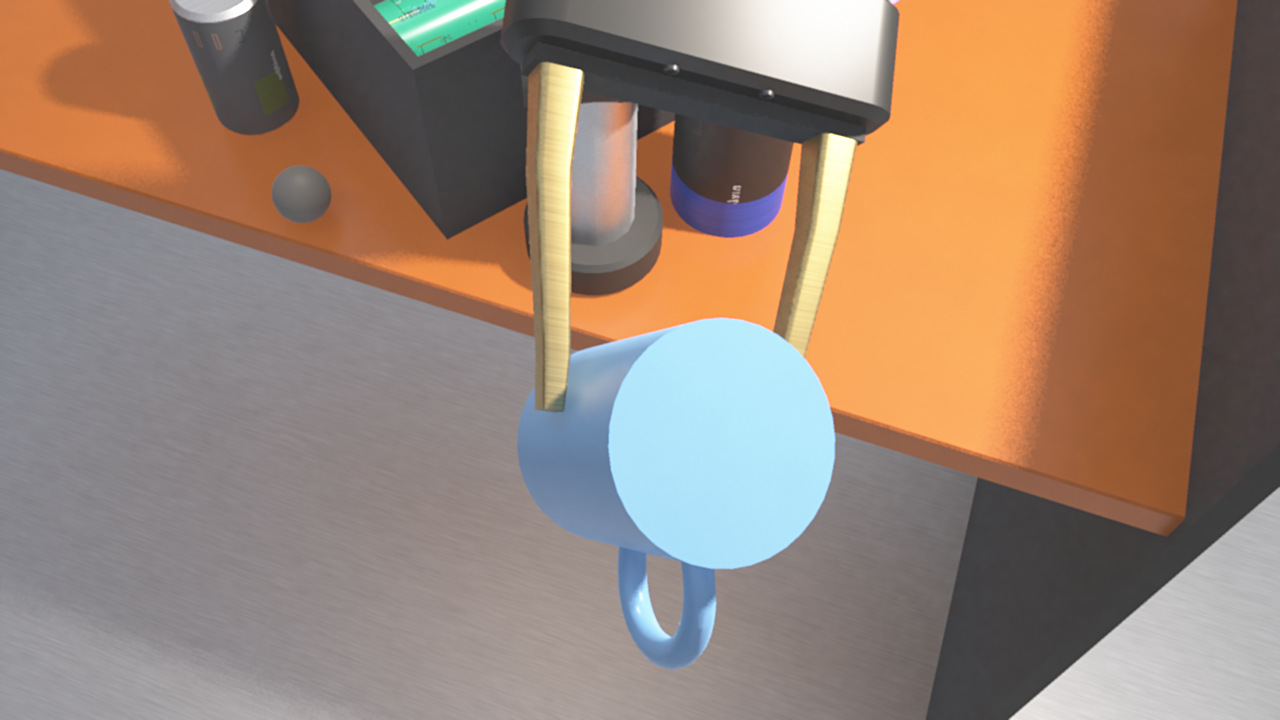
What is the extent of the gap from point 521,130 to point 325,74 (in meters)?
0.206

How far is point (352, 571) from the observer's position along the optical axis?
151.1cm

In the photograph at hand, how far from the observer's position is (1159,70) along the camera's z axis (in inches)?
37.46

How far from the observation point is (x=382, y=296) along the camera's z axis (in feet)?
5.757

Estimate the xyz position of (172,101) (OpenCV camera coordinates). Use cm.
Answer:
(-38.1, -21.1, 90.8)

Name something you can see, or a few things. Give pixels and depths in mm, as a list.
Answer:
- ball (301, 194): 810 mm

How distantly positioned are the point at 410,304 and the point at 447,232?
941 mm

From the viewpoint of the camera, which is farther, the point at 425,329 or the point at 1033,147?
the point at 425,329

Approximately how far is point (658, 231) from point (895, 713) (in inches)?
34.78

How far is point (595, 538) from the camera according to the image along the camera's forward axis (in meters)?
0.370

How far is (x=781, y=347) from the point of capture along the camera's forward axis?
1.057 ft

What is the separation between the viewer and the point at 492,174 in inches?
32.10

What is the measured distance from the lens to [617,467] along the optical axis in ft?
0.989

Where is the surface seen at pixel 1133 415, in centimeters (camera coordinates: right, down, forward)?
(34.1, 3.8, 76.9)

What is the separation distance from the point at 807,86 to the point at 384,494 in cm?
130.8

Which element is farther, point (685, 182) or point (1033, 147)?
point (1033, 147)

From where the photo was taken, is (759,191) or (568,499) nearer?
(568,499)

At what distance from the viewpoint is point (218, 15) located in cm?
78.8
